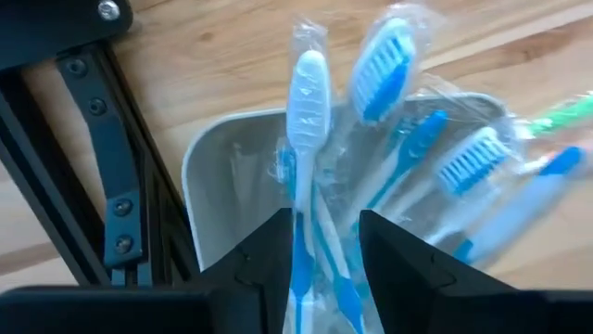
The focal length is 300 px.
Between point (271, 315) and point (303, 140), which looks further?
point (303, 140)

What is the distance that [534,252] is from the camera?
10.01 inches

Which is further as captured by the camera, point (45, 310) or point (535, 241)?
point (535, 241)

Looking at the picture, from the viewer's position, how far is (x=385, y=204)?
5.50 inches

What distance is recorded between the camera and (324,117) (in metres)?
0.099

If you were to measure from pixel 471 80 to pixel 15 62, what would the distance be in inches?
10.57

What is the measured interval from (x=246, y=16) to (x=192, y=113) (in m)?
0.068

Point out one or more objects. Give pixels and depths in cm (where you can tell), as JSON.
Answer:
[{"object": "clear bin", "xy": [218, 186]}, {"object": "wrapped blue toothbrush", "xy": [306, 103], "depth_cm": 9.7}]

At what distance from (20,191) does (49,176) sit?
0.078 ft

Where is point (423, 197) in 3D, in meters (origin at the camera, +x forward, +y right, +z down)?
(0.138, 0.058, 0.013)

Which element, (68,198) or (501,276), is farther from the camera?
(501,276)

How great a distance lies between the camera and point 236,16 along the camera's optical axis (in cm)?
17.7

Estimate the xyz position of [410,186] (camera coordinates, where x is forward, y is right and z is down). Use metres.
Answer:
(0.136, 0.050, 0.007)

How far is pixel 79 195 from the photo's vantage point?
19.4cm

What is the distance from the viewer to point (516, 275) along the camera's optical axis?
26.0cm

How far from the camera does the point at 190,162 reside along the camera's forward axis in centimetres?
11.9

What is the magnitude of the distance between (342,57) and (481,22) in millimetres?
93

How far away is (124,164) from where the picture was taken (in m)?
0.162
